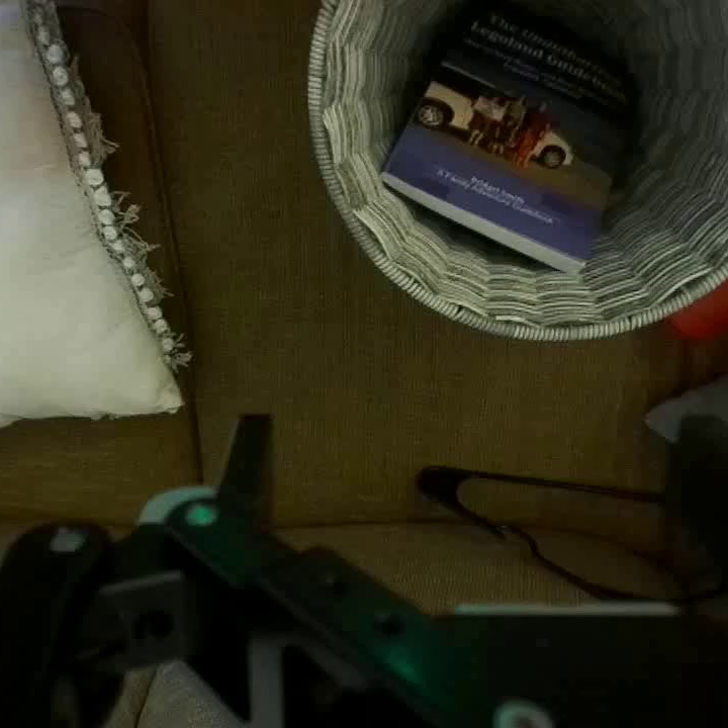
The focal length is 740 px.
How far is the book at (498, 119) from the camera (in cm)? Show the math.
Real size ≈ 17.1 cm
Edges: (427, 87), (616, 172)
Size in pixels = √((616 − 427)² + (172 − 87)²) = 207 px
Depth = focal length × real size / size in pixels = 740 × 17.1 / 207 = 61.1 cm
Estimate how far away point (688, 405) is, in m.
0.699
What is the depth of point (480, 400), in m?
0.769
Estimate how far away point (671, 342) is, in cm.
71.5
